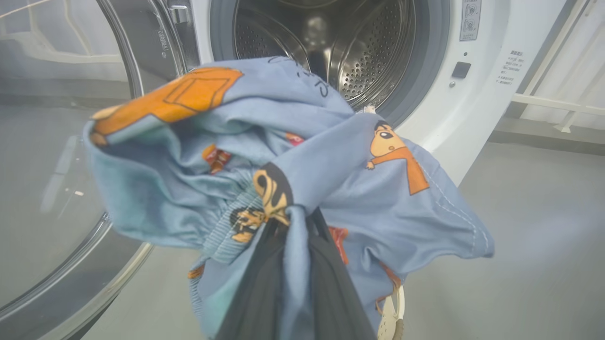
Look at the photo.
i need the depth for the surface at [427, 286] 52.9 centimetres.
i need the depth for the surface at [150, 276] 49.6 centimetres.
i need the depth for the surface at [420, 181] 11.1 centimetres.
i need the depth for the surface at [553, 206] 80.9 centimetres.
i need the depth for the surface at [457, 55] 32.3 centimetres.
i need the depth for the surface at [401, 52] 37.8 centimetres.
